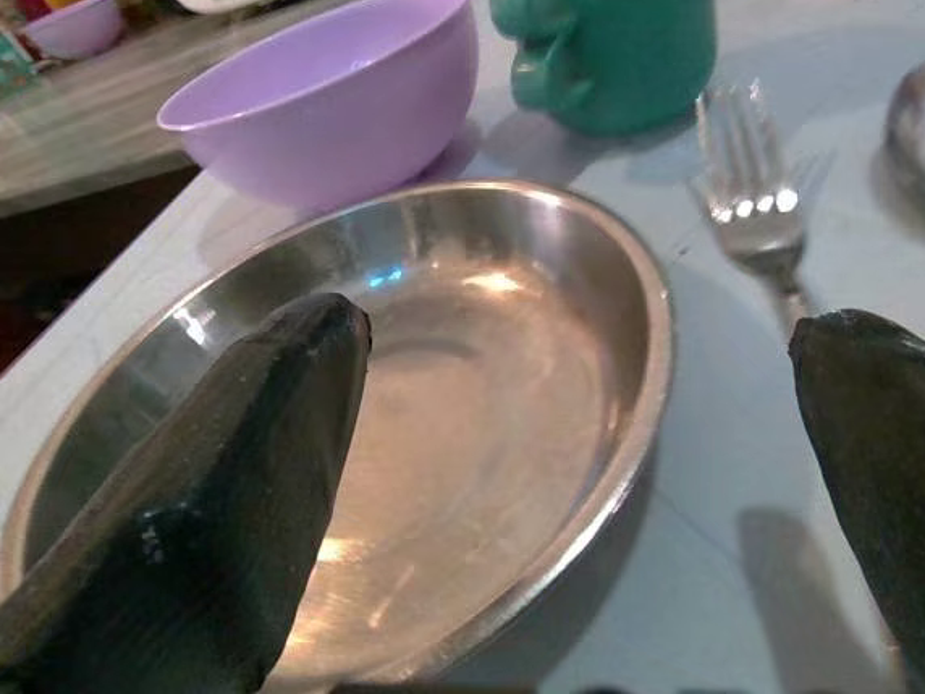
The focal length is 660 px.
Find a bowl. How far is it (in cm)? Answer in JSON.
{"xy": [335, 107], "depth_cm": 22.6}
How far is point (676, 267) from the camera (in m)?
0.188
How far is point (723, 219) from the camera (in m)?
0.191
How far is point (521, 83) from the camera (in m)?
0.217
